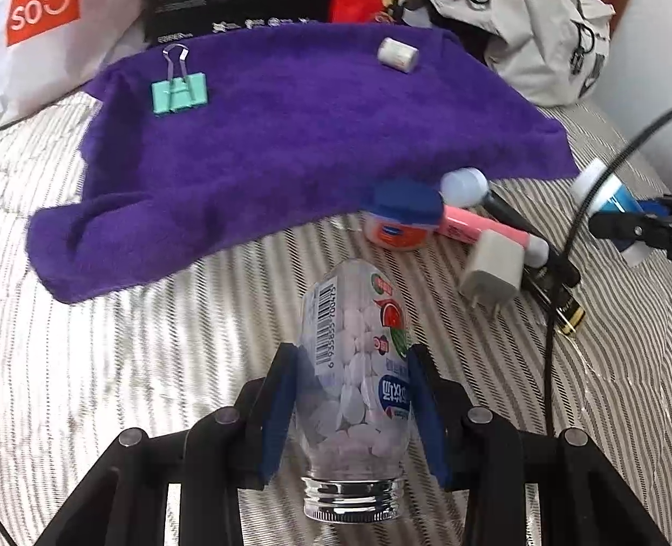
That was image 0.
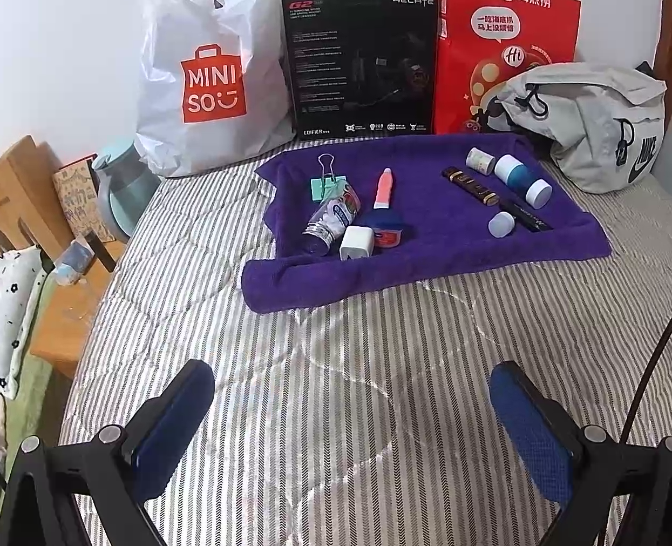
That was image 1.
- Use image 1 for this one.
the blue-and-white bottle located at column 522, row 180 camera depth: 34.0 centimetres
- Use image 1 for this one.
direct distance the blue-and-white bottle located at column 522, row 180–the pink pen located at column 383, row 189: 17.2 centimetres
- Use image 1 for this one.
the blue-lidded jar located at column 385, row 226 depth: 30.3 centimetres
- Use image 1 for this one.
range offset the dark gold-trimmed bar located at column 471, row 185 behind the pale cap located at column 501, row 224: 5.5 centimetres
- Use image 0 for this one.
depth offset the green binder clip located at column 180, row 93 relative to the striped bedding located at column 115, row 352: 7.6 centimetres
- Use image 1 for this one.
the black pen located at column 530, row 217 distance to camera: 32.0 centimetres
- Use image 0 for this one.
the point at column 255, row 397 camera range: 8.4 centimetres
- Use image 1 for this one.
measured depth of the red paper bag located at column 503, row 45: 33.4 centimetres
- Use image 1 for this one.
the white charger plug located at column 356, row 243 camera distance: 29.8 centimetres
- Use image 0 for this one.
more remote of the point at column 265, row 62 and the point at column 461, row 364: the point at column 265, row 62
